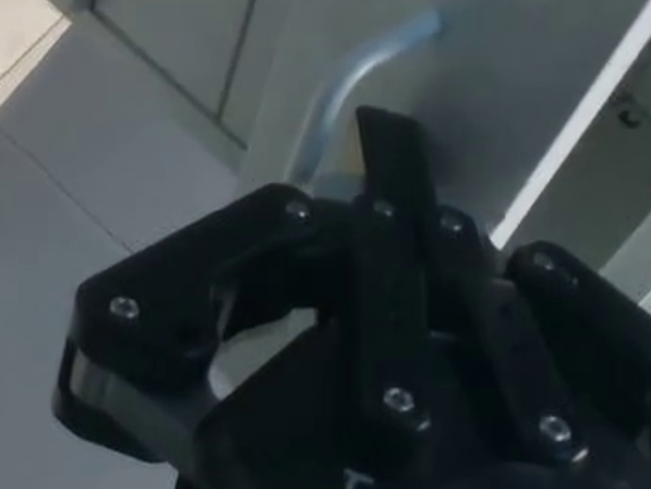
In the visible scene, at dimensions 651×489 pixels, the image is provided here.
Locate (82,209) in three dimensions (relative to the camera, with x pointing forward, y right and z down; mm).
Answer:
(1249, -274, -40)

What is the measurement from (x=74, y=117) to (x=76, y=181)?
0.078m

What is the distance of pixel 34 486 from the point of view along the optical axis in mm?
1167

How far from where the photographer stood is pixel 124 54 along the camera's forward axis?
47.9 cm

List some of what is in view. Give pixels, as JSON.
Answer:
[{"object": "curved handle", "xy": [345, 87]}]

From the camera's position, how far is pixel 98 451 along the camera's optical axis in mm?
1183

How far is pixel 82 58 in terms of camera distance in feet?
4.262

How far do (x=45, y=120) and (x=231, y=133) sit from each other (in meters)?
0.874

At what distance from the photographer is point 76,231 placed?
124.3 centimetres

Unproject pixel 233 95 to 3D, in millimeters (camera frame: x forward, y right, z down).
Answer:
(445, -36, -59)

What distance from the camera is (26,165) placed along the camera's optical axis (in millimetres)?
1265

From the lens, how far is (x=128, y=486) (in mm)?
1173

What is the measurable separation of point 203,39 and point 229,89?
0.021 metres

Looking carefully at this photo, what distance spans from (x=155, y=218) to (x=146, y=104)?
0.137 m

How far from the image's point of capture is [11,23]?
2.002 ft
